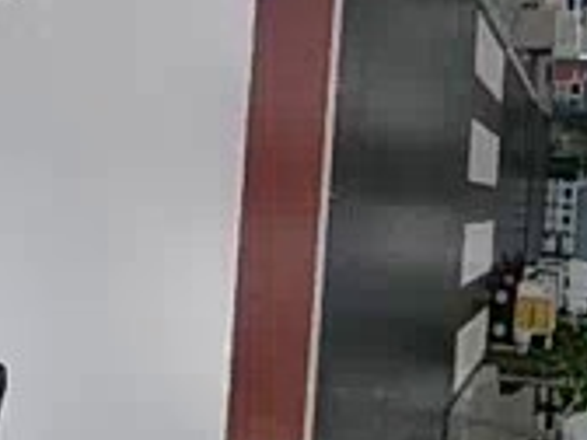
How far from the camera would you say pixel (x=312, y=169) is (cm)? Roughly 311 centimetres
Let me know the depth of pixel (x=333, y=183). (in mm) Roughly 3400 millimetres
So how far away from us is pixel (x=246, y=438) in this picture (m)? Roughly 2.69 metres
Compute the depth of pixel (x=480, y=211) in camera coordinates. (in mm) Roughly 7633 millimetres
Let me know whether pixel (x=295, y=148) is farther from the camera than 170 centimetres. Yes
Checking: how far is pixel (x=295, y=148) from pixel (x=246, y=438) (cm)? Roughly 107 centimetres
